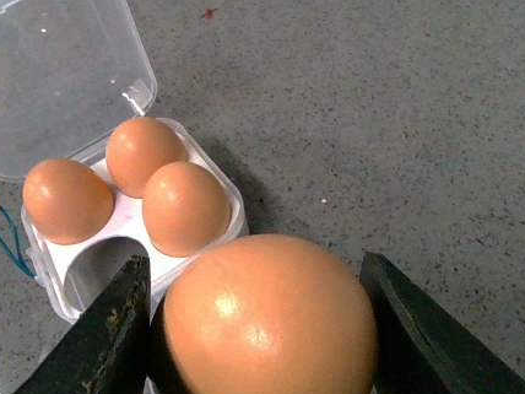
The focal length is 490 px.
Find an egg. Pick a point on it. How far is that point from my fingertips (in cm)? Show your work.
Where the fingertips would meet: at (244, 271), depth ~ 10.0 cm
Egg: at (266, 349), depth ~ 7.6 cm
Forward = object depth - fingertip depth = 7.6 - 10.0 = -2.4 cm
Right of the fingertips ~ 0.2 cm
Down from the fingertips ~ 0.7 cm
Total distance = sqrt(forward**2 + right**2 + down**2) = sqrt((-2.4)**2 + 0.2**2 + 0.7**2) = 2.5 cm
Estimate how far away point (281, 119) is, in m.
0.311
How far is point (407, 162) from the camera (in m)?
0.261
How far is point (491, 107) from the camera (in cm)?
27.0
